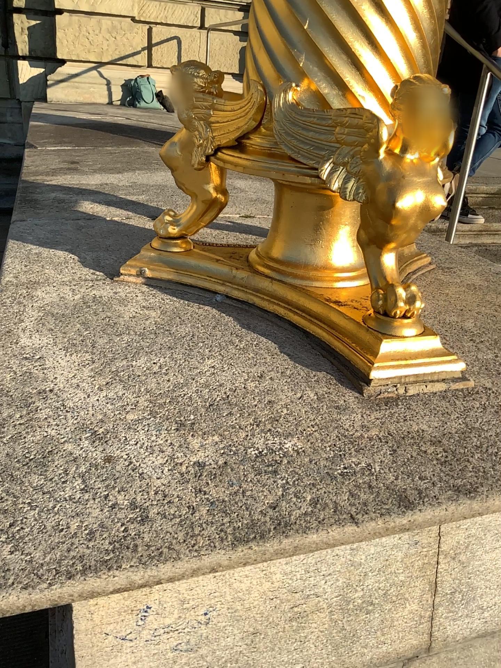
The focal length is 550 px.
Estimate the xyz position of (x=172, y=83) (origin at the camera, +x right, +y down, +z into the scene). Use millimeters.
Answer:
(-166, -523, 1192)

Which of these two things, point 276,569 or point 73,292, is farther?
point 73,292

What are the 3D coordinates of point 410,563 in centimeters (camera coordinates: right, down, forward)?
(28, 42, 98)

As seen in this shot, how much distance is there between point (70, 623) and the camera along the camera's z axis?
1.02 m

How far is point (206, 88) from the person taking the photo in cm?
117

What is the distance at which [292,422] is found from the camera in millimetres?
852

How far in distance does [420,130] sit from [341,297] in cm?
35

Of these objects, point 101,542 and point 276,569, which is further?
point 276,569

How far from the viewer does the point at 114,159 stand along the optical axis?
277 cm

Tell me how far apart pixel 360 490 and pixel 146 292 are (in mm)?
735

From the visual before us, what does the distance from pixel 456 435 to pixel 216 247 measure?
0.76m

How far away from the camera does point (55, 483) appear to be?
698 millimetres

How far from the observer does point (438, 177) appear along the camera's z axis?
0.96 meters

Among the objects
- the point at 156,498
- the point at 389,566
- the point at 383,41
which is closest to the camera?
the point at 156,498

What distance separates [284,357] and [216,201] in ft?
1.57

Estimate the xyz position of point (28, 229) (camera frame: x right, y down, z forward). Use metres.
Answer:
(-0.68, -0.30, 1.71)

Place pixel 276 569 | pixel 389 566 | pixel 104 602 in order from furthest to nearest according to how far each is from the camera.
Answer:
pixel 389 566
pixel 276 569
pixel 104 602

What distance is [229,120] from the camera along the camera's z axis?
1.12 meters

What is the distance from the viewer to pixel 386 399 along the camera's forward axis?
3.07 feet

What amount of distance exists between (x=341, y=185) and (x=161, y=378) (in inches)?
18.4

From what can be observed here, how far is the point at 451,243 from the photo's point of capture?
211 cm

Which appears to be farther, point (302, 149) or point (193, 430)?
point (302, 149)

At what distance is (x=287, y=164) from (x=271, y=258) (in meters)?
0.27
